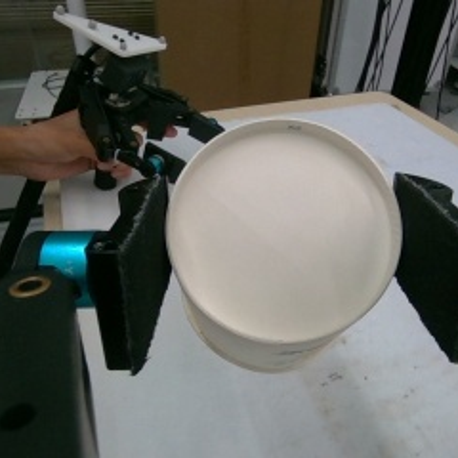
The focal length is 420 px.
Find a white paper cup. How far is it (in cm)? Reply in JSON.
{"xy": [283, 229], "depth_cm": 10.1}
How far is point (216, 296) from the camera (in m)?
0.095
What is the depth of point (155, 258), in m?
0.093
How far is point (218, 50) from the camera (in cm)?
184.7
